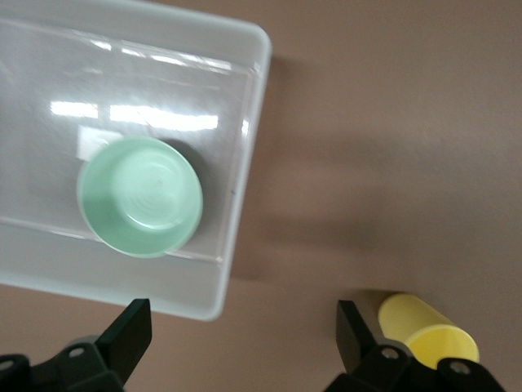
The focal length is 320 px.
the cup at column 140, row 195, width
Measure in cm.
12.9
